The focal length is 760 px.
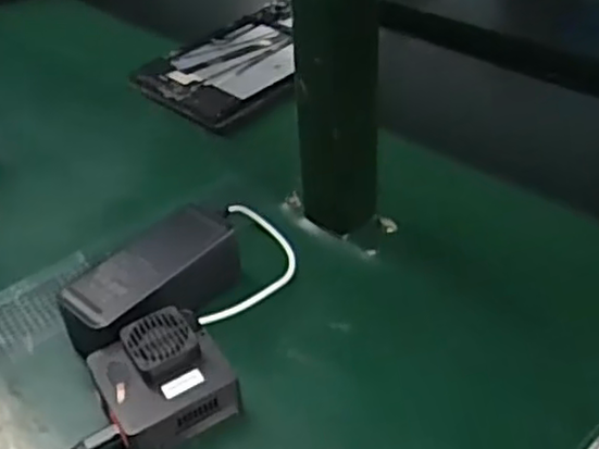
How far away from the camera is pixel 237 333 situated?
0.538 meters

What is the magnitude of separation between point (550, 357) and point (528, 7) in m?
1.212

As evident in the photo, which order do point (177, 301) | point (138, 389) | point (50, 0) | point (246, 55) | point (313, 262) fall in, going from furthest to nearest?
point (50, 0)
point (246, 55)
point (313, 262)
point (177, 301)
point (138, 389)

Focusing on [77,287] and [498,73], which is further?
[498,73]

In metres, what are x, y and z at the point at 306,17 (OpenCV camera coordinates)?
(0.004, -0.137, 0.498)

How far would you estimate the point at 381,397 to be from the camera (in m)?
0.505

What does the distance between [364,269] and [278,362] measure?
0.102 meters

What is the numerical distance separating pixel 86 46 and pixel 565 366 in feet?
2.238

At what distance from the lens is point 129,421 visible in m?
0.454

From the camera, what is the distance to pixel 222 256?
1.811 ft

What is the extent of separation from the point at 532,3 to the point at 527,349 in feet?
3.940

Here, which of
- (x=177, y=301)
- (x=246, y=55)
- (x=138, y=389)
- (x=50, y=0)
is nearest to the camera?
(x=138, y=389)

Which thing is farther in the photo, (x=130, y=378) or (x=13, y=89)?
(x=13, y=89)

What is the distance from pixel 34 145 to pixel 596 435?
574 millimetres

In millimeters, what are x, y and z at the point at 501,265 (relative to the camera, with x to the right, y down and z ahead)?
(152, 31, 589)

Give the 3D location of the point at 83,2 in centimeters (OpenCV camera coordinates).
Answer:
(-30.5, -31.2, 103.9)

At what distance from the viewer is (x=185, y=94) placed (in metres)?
0.781

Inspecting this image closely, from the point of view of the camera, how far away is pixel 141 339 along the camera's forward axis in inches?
18.94

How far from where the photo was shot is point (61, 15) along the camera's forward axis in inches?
39.61

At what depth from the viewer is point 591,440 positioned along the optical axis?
0.463 metres

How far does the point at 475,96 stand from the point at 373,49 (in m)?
0.431

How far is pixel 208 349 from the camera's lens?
1.611ft

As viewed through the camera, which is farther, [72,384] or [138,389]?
[72,384]
